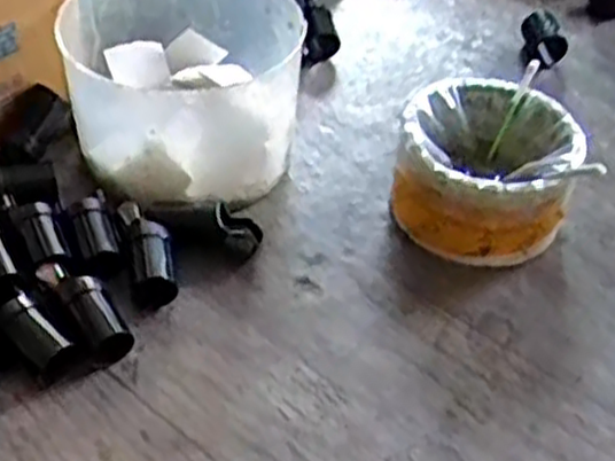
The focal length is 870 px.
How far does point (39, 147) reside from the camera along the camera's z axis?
1.396 ft

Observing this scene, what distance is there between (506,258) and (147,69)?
0.211m

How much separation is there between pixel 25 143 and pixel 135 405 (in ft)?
0.483

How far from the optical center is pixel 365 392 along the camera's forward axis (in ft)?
1.194

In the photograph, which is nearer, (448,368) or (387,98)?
(448,368)

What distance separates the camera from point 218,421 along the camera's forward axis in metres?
0.351

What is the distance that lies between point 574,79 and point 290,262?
0.751ft

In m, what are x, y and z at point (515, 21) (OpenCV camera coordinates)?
(0.133, -0.134, 0.555)

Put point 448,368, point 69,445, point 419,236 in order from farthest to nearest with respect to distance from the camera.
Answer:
point 419,236 → point 448,368 → point 69,445

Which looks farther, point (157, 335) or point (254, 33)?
point (254, 33)

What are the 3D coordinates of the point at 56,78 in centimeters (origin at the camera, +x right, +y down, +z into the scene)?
(-12.2, -7.4, 42.4)

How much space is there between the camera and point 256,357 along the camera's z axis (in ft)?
1.224

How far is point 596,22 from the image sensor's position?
57.9cm

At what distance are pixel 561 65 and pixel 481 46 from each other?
0.165ft

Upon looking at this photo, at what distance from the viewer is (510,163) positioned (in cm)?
43.4

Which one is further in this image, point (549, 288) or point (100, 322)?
point (549, 288)

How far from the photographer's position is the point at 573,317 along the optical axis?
40.0 cm

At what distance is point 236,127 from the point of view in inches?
16.32

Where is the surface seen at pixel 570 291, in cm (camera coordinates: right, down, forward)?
(12.4, 2.9, 41.0)

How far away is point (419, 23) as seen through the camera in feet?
1.829

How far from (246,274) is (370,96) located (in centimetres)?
15.5

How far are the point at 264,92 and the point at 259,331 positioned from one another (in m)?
0.114

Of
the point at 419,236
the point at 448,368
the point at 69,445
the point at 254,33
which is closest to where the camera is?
the point at 69,445
